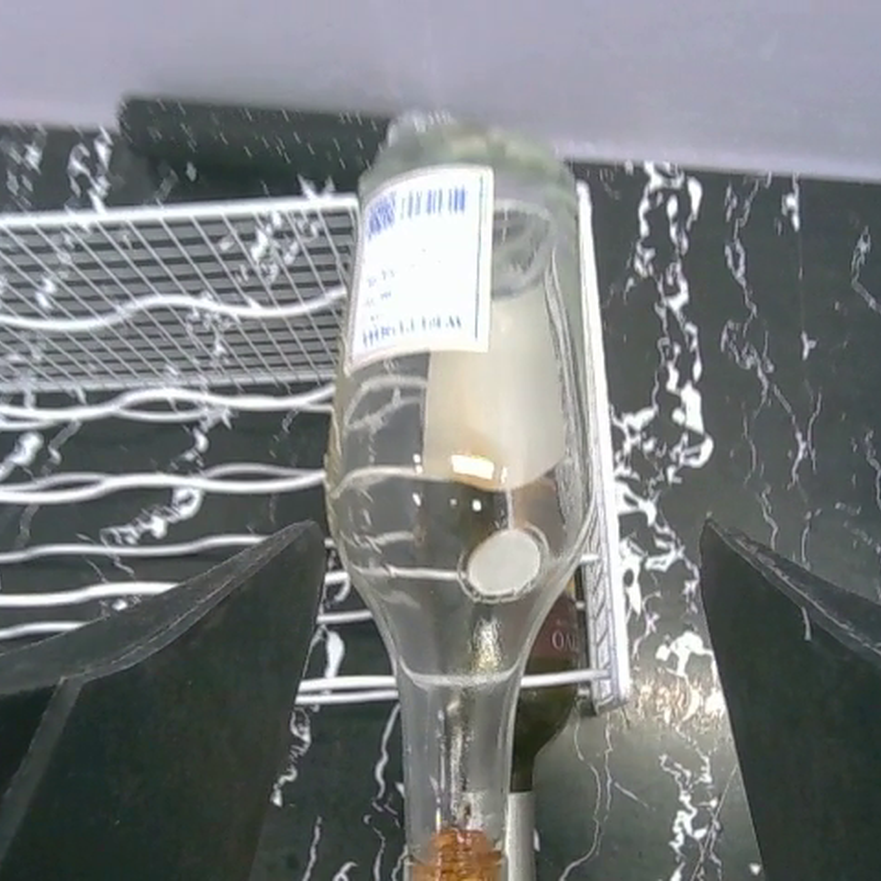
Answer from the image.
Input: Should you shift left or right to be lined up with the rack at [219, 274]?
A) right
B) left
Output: B
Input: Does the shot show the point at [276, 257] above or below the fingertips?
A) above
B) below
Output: A
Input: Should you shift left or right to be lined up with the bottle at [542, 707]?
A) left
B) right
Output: B
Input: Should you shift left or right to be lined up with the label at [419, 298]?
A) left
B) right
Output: A
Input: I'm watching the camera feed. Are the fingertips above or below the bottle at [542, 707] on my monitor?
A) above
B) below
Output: A
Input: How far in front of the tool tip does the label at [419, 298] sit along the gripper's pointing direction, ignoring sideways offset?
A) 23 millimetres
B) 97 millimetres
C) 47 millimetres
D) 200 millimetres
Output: B
